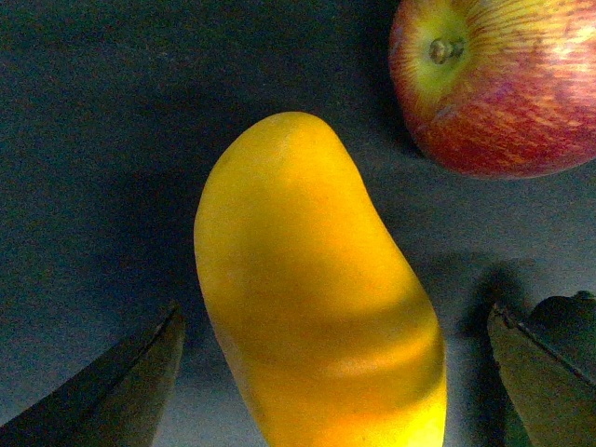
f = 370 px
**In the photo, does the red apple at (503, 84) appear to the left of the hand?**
Nope

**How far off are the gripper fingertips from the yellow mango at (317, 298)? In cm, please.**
1.7 cm

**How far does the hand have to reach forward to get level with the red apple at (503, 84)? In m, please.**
0.014 m

